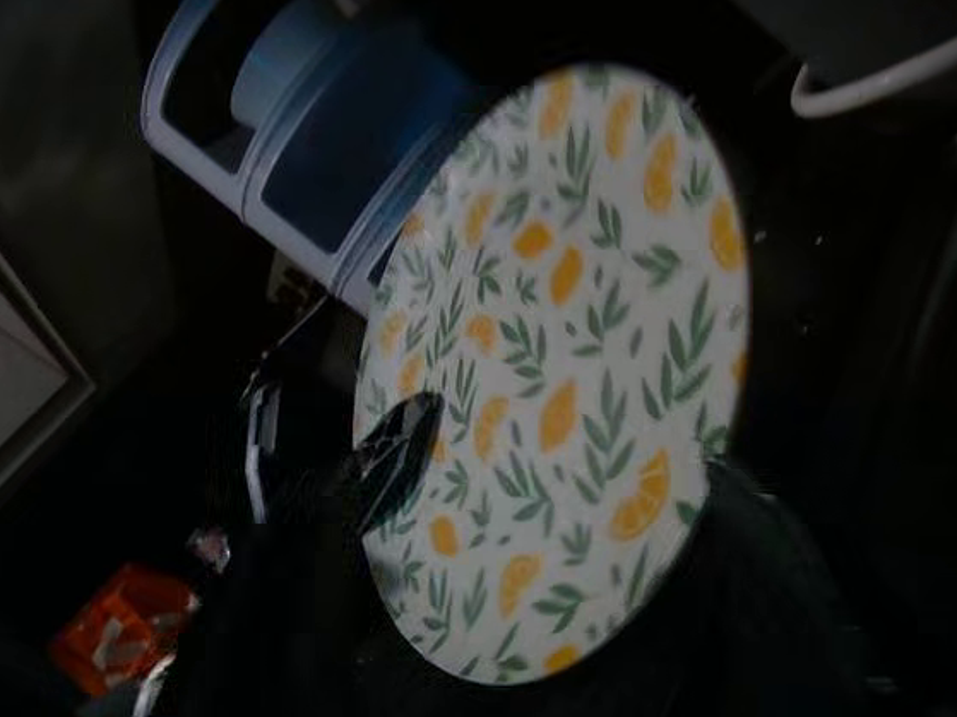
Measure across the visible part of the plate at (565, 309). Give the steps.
Real size ≈ 18.3 cm
Endpoints: (473, 680), (625, 71)
Size in pixels = √((625 − 473)² + (680 − 71)²) = 628 px
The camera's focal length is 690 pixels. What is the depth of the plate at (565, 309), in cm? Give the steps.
Distance from the camera = focal length × real size ÷ size in pixels = 690 × 18.3 ÷ 628 = 20.1 cm
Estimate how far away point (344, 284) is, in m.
0.58
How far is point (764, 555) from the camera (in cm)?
8.8
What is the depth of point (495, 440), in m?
0.23
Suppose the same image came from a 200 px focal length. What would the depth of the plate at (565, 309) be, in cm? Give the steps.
Distance from the camera = focal length × real size ÷ size in pixels = 200 × 18.3 ÷ 628 = 5.8 cm
